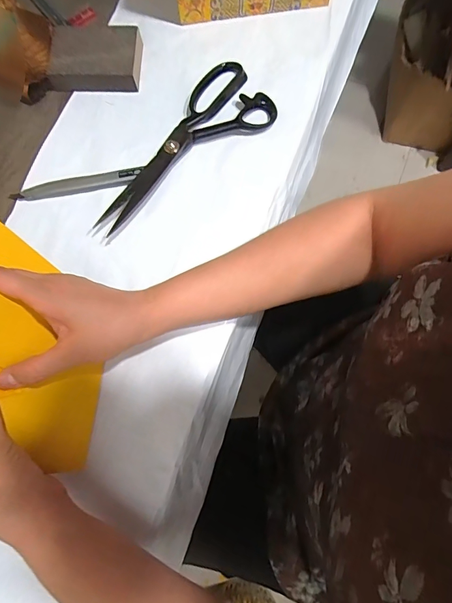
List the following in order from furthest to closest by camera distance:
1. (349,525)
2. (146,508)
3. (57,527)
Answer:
(146,508) > (57,527) > (349,525)

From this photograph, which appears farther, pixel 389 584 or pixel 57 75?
pixel 57 75

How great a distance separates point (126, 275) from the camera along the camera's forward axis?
1.271ft

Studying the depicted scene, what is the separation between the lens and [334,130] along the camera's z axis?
46.85 inches

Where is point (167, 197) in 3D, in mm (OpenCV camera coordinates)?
(-63, -111, 409)

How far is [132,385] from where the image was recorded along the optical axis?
1.168 feet

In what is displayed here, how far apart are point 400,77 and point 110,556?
4.138ft

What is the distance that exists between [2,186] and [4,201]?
20mm

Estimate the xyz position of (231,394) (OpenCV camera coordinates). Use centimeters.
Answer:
(0.7, 10.3, 42.3)

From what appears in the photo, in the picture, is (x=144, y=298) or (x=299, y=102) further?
(x=299, y=102)

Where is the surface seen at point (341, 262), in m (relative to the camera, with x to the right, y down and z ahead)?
(0.103, -0.035, 0.339)

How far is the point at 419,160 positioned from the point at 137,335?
4.049ft

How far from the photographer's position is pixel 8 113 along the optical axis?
44.8cm

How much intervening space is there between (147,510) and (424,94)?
1191 millimetres

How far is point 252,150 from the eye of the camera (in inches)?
16.50

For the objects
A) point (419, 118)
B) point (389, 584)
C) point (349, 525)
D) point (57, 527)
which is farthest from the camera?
point (419, 118)

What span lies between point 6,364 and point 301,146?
1.211 feet

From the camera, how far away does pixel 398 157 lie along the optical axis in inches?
48.16

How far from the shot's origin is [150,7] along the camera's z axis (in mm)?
479

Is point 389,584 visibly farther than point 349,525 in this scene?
No

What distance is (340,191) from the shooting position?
119.0 centimetres

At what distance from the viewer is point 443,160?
1.191 m

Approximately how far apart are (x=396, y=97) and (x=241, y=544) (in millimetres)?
1218
